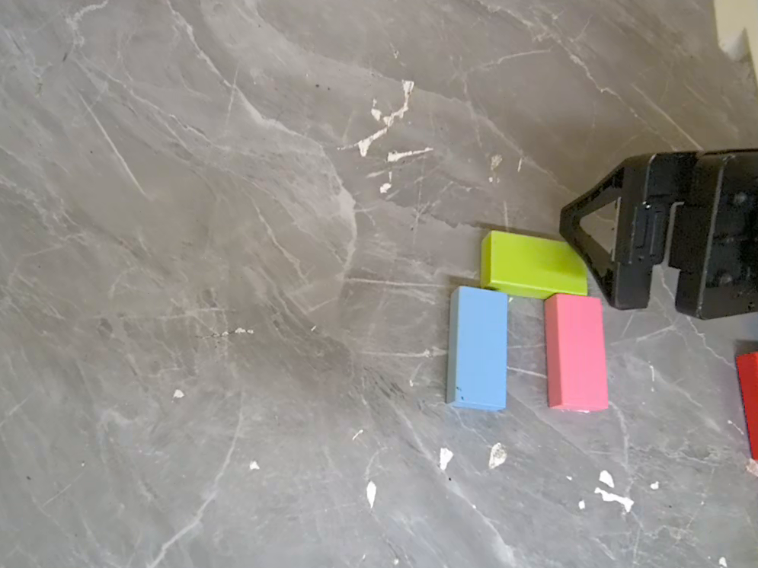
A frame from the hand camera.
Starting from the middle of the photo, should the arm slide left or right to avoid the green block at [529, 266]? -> left
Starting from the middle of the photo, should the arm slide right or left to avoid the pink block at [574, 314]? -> left
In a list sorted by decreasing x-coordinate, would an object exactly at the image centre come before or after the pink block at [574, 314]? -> after
